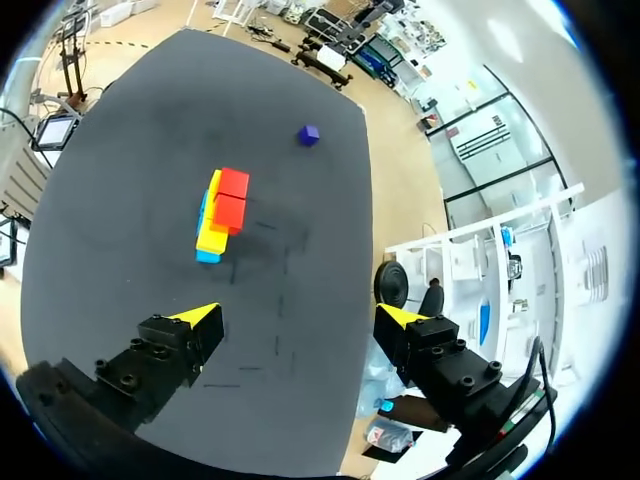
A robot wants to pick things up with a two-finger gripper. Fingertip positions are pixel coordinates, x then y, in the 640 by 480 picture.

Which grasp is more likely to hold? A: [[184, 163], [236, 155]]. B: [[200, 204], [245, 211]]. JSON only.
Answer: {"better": "B", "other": "misses"}

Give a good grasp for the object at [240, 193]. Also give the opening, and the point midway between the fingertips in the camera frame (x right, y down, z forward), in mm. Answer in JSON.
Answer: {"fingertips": [[198, 204], [246, 216]], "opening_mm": 56, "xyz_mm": [-91, -24, 219]}

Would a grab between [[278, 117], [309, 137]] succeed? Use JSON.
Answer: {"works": false, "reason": "finger_hits_object"}

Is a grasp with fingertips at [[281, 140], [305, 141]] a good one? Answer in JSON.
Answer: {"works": false, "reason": "finger_hits_object"}

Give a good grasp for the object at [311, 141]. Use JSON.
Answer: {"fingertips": [[291, 126], [322, 147]]}

